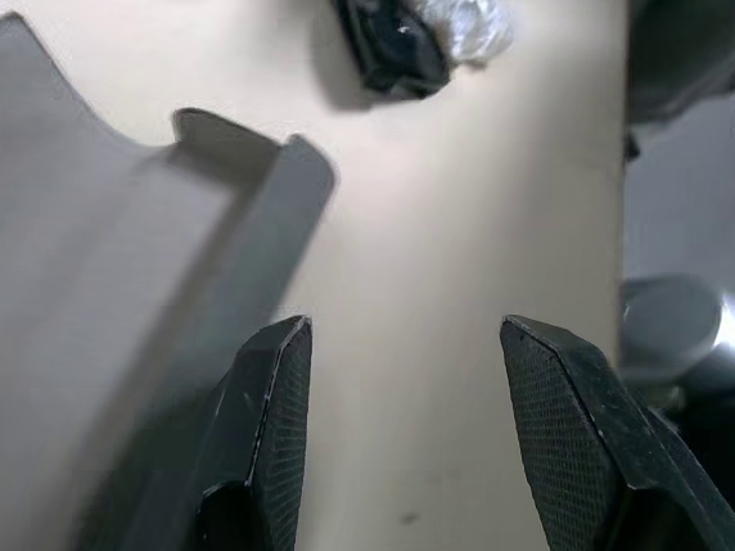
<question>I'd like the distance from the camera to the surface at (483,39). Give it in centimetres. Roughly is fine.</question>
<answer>around 25 centimetres</answer>
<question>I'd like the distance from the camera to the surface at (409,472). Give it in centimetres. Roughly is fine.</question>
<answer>around 13 centimetres</answer>
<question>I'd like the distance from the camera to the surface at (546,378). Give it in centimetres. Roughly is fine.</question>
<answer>around 8 centimetres</answer>
